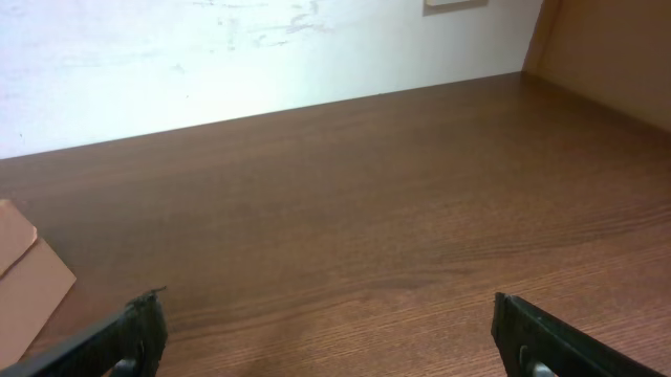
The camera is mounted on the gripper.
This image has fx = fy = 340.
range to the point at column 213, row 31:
517mm
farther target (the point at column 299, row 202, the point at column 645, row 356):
the point at column 299, row 202
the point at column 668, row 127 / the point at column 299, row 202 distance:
516mm
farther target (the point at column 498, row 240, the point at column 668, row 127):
the point at column 668, row 127
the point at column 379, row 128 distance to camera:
531mm
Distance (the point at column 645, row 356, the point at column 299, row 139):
433mm
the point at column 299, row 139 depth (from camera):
519mm
